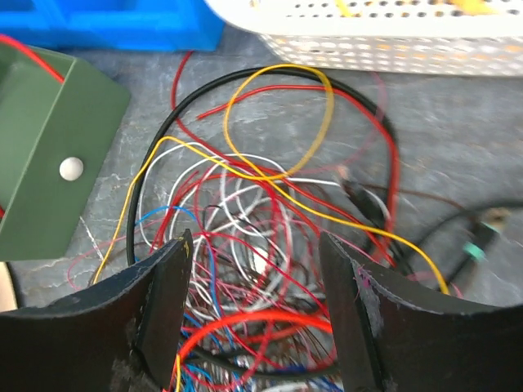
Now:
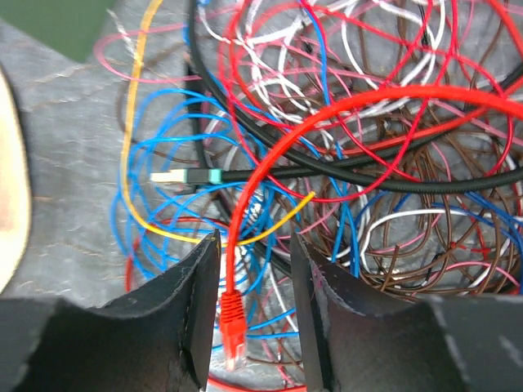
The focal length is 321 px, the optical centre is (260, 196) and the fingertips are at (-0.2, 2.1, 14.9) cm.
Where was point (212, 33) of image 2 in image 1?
[146, 240]
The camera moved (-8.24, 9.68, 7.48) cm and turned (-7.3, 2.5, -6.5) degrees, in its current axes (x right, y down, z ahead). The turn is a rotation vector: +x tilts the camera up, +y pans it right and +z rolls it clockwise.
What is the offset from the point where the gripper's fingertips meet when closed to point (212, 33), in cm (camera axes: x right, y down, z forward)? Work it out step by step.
Match in image 1: (146, 240)
Lens distortion: small
With the camera's turn undone = (146, 240) rotated by (7.3, -2.5, 6.5) degrees = (129, 185)
Shift in y = 185 - 33 = 152 px
Pixels from centre = 185 - 196 = -11 px
Depth = (focal length × move down - pixels from centre × move ahead) / shift = (321 × 9.68 - (-11) × 7.48) / 152 = (3107.28 - (-82.28)) / 152 = 3189.56 / 152 = 21.0 cm
Right of the camera = (x - centre x) × depth / focal length = (212 - 260) × 21.0 / 321 = -3.1 cm
Down from the camera = (y - centre y) × depth / focal length = (33 - 196) × 21.0 / 321 = -10.7 cm
From the fingertips = (right, down, depth) - fingertips = (-3.1, -10.7, 21.0) - (-0.2, 2.1, 14.9) = (-2.9, -12.8, 6.1) cm
Between the fingers? no
